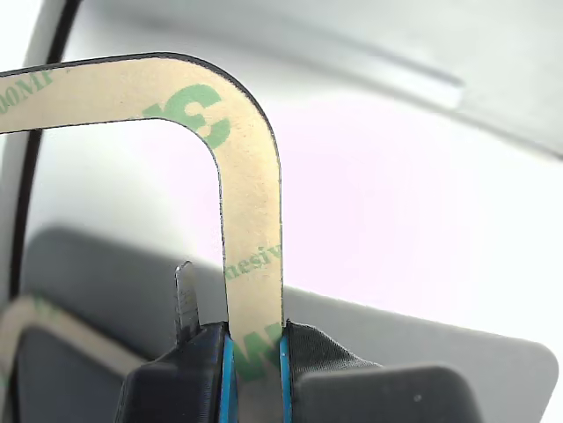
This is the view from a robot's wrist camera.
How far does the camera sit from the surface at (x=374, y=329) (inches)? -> approx. 9.8in
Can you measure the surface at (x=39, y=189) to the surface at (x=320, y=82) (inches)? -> approx. 5.0in
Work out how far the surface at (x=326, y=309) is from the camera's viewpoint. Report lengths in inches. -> approx. 9.8in
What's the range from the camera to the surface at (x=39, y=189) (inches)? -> approx. 9.4in
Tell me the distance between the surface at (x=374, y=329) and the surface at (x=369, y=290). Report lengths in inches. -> approx. 0.7in
